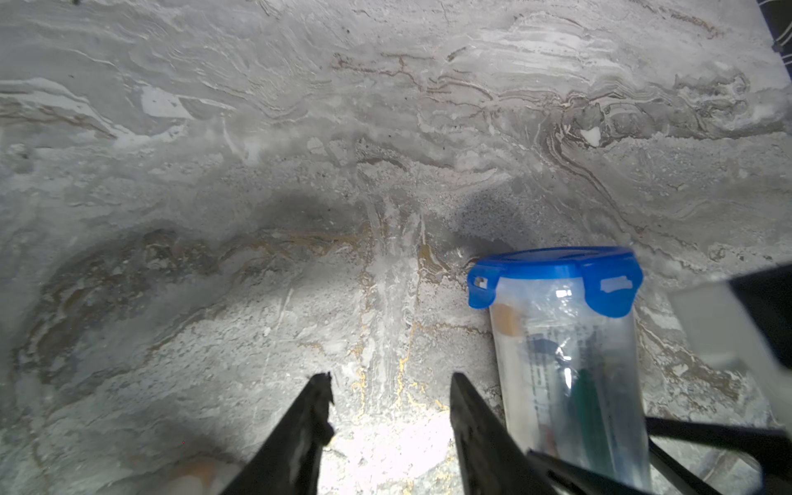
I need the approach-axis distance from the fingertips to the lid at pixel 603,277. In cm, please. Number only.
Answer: 5.3
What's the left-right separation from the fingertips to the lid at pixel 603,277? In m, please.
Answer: 0.108 to the right
